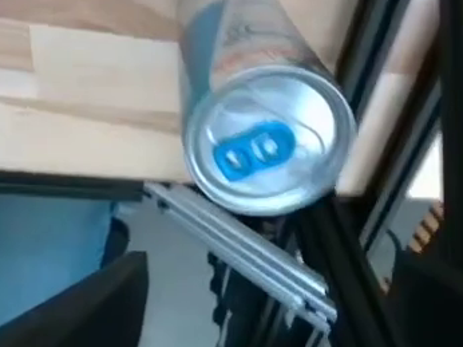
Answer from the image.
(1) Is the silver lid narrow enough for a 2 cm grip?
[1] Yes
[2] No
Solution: 2
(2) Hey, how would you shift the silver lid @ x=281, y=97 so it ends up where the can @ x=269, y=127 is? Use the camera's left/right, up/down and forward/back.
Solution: left: 0.3 cm, down: 0.8 cm and forward: 0.4 cm
